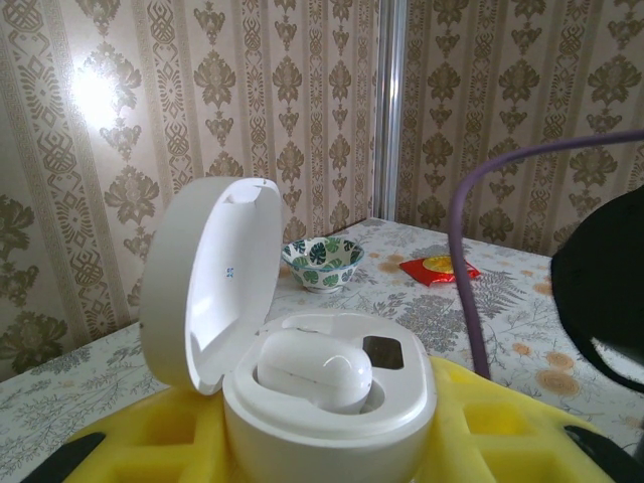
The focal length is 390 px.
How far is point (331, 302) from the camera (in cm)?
55.2
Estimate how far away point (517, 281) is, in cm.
60.6
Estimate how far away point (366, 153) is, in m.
0.866
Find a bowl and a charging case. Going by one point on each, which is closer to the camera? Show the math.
Bowl: at (334, 256), depth ≈ 62.7 cm
Charging case: at (211, 272), depth ≈ 8.2 cm
Compare the depths: 8.2 < 62.7
Closer: charging case
